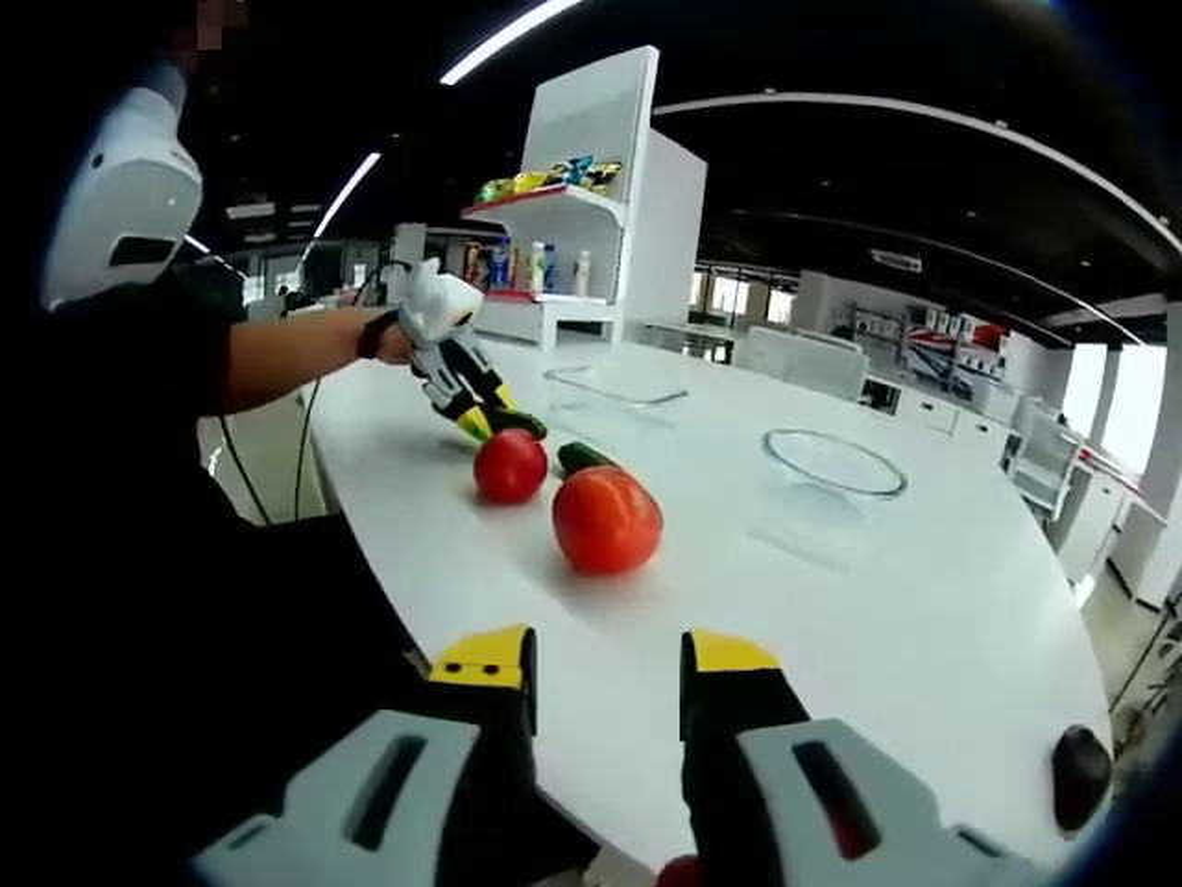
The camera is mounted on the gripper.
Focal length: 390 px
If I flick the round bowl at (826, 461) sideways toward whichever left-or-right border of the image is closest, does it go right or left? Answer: right
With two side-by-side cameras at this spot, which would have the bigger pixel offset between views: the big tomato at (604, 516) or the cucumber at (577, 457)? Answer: the big tomato
